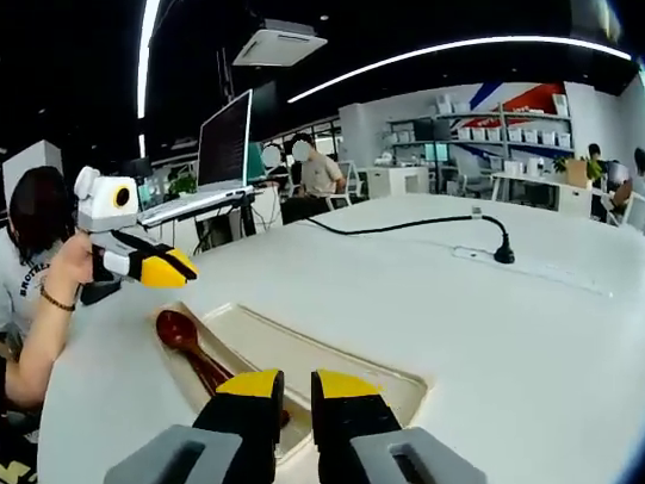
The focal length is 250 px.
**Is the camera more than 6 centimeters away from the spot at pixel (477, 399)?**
yes

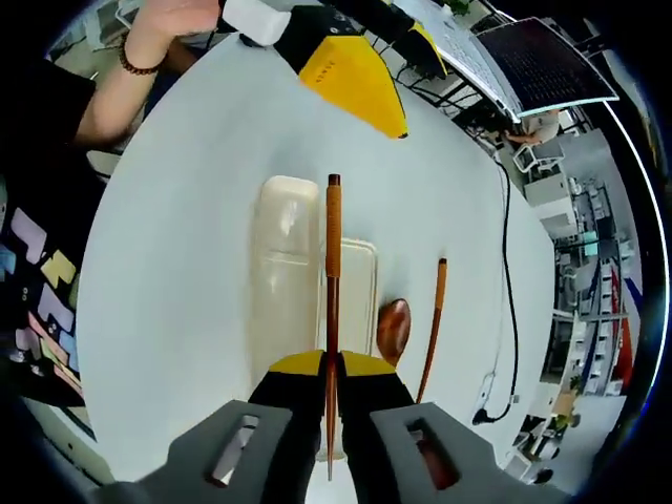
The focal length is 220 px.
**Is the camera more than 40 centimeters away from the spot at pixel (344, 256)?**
no

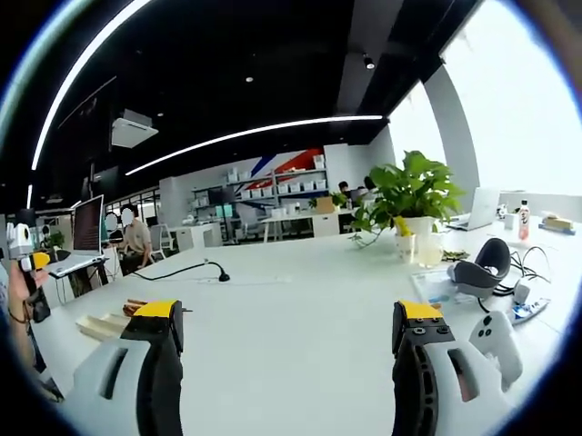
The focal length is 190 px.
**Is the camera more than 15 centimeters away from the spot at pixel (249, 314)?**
yes

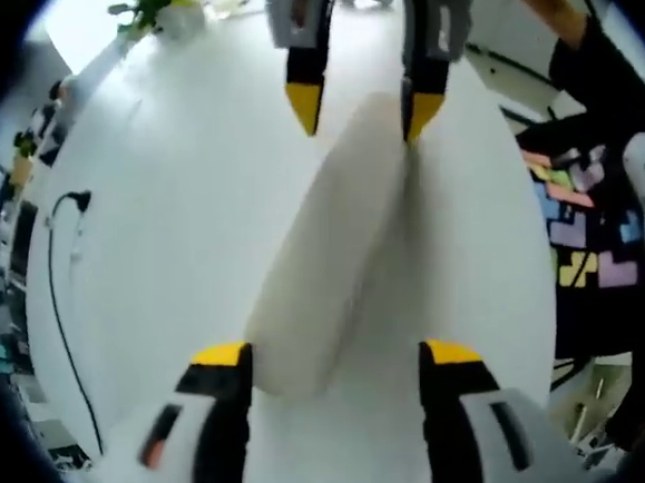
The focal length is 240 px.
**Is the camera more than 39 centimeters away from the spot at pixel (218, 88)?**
no

